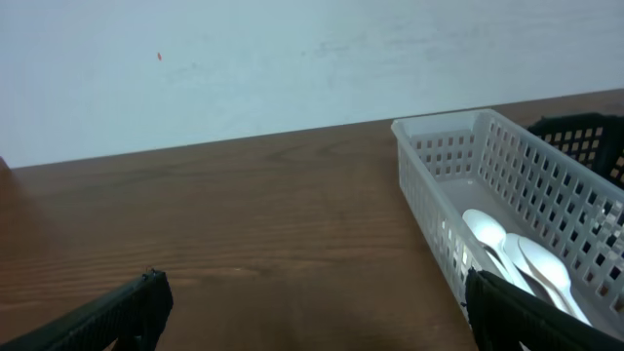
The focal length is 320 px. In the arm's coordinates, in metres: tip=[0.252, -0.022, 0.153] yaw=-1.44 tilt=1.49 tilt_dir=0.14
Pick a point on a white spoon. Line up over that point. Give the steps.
White spoon: at (547, 266)
Spot straight below the gripper: below the image
Offset right in the image ≈ 0.191 m
Offset up in the image ≈ 0.128 m
Image right, in the arm's axes = (cos(yaw), sin(yaw)) = (cos(-1.44), sin(-1.44)) = (0.130, -0.991)
Image up, in the arm's axes = (-sin(yaw), cos(yaw)) = (0.991, 0.130)
Move = offset right × image right + offset up × image up = 0.191 × (0.130, -0.991) + 0.128 × (0.991, 0.130) = (0.152, -0.173) m
New position = tip + move = (0.252, -0.022) + (0.152, -0.173) = (0.404, -0.195) m
Length of the move = √(0.152² + (-0.173)²) = 0.230 m
Lined up before the move (within 0.02 m)? 0.230 ≥ 0.02, so no
